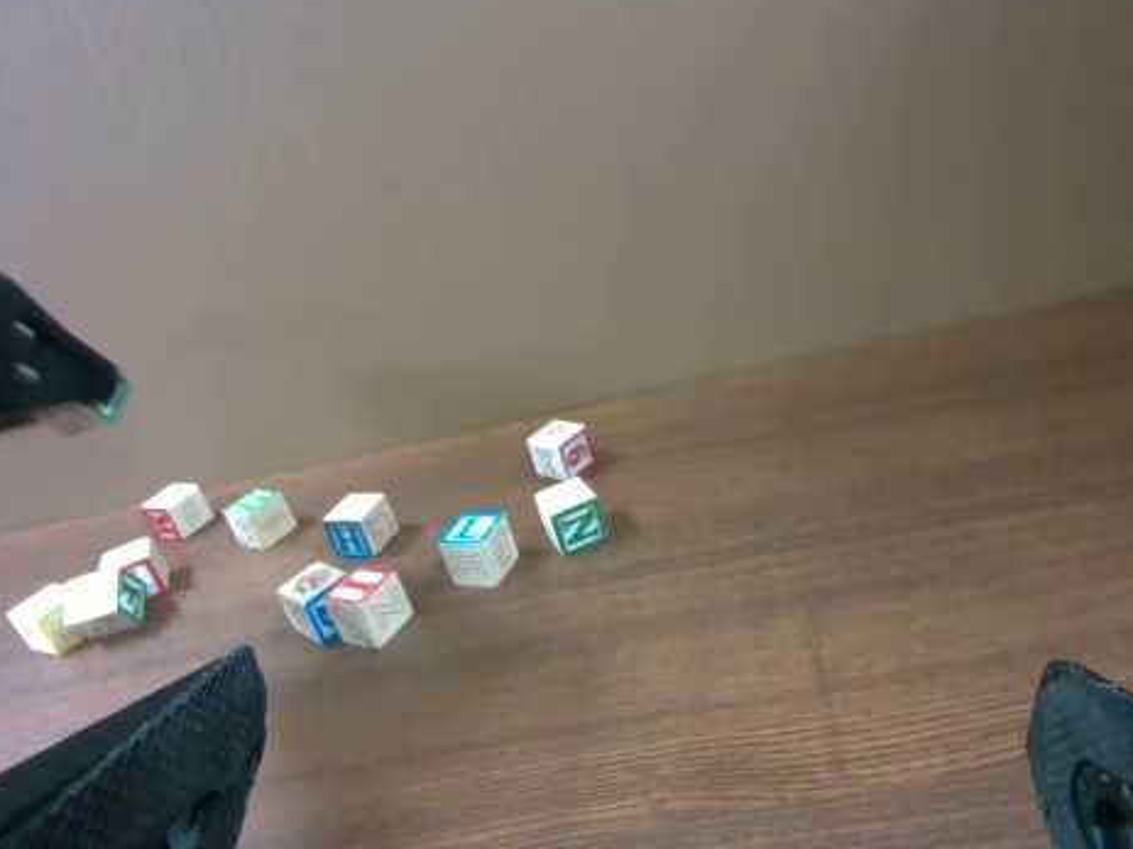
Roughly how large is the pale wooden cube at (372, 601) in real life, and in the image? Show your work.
Real span ≈ 4.2 cm
Edge pixels: (341, 633), (398, 576)
Span in pixels = √((398 - 341)² + (633 - 576)²) = 81 px
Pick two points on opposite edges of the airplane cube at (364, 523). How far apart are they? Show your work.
Real span ≈ 3.9 cm
Edge pixels: (332, 540), (391, 510)
Span in pixels = √((391 - 332)² + (540 - 510)²) = 66 px
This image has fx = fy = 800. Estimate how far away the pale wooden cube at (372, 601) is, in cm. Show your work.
Distance = focal length × real span / span in pixels = 800 × 4.2 / 81 = 41.5 cm
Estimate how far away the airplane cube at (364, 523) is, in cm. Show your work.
Distance = focal length × real span / span in pixels = 800 × 3.9 / 66 = 47.3 cm
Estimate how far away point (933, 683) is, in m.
0.32
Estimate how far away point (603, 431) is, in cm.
59.4
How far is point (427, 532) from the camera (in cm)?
51.4
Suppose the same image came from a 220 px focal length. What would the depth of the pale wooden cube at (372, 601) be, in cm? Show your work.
Distance = focal length × real span / span in pixels = 220 × 4.2 / 81 = 11.4 cm
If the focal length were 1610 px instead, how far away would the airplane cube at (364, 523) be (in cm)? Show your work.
Distance = focal length × real span / span in pixels = 1610 × 3.9 / 66 = 95.1 cm
